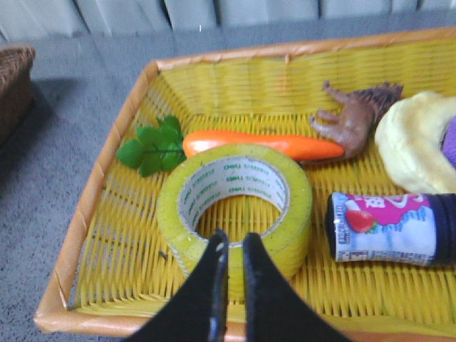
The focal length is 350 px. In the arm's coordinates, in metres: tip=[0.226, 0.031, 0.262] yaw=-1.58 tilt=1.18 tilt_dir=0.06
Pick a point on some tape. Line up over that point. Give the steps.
Tape: at (221, 172)
Spot straight below the gripper: below the image
Offset right in the image ≈ -0.023 m
Offset up in the image ≈ 0.140 m
Image right, in the arm's axes = (cos(yaw), sin(yaw)) = (cos(-1.58), sin(-1.58)) = (-0.009, -1.000)
Image up, in the arm's axes = (-sin(yaw), cos(yaw)) = (1.000, -0.009)
Move = offset right × image right + offset up × image up = -0.023 × (-0.009, -1.000) + 0.140 × (1.000, -0.009) = (0.140, 0.022) m
Target = tip + move = (0.226, 0.031) + (0.140, 0.022) = (0.366, 0.053) m
Distance to move = √(0.140² + 0.022²) = 0.142 m
Lined up already (within 0.02 m)? 0.142 ≥ 0.02, so no
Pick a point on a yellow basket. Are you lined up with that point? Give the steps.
Yellow basket: at (115, 276)
Spot straight below the gripper: below the image
Offset right in the image ≈ -0.104 m
Offset up in the image ≈ 0.066 m
Image right, in the arm's axes = (cos(yaw), sin(yaw)) = (cos(-1.58), sin(-1.58)) = (-0.009, -1.000)
Image up, in the arm's axes = (-sin(yaw), cos(yaw)) = (1.000, -0.009)
Move = offset right × image right + offset up × image up = -0.104 × (-0.009, -1.000) + 0.066 × (1.000, -0.009) = (0.067, 0.103) m
Target = tip + move = (0.226, 0.031) + (0.067, 0.103) = (0.293, 0.134) m
Distance to move = √(0.067² + 0.103²) = 0.123 m
Lined up (within 0.02 m)? 0.123 ≥ 0.02, so no
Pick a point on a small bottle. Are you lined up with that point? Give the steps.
Small bottle: at (409, 228)
Spot straight below the gripper: below the image
Offset right in the image ≈ 0.096 m
Offset up in the image ≈ 0.066 m
Image right, in the arm's axes = (cos(yaw), sin(yaw)) = (cos(-1.58), sin(-1.58)) = (-0.009, -1.000)
Image up, in the arm's axes = (-sin(yaw), cos(yaw)) = (1.000, -0.009)
Move = offset right × image right + offset up × image up = 0.096 × (-0.009, -1.000) + 0.066 × (1.000, -0.009) = (0.065, -0.097) m
Target = tip + move = (0.226, 0.031) + (0.065, -0.097) = (0.291, -0.066) m
Distance to move = √(0.065² + (-0.097)²) = 0.117 m
Lined up (within 0.02 m)? 0.117 ≥ 0.02, so no
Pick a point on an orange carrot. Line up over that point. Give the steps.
Orange carrot: at (300, 147)
Spot straight below the gripper: below the image
Offset right in the image ≈ 0.045 m
Offset up in the image ≈ 0.164 m
Image right, in the arm's axes = (cos(yaw), sin(yaw)) = (cos(-1.58), sin(-1.58)) = (-0.009, -1.000)
Image up, in the arm's axes = (-sin(yaw), cos(yaw)) = (1.000, -0.009)
Move = offset right × image right + offset up × image up = 0.045 × (-0.009, -1.000) + 0.164 × (1.000, -0.009) = (0.164, -0.046) m
Target = tip + move = (0.226, 0.031) + (0.164, -0.046) = (0.390, -0.015) m
Distance to move = √(0.164² + (-0.046)²) = 0.170 m
Lined up already (within 0.02 m)? 0.170 ≥ 0.02, so no
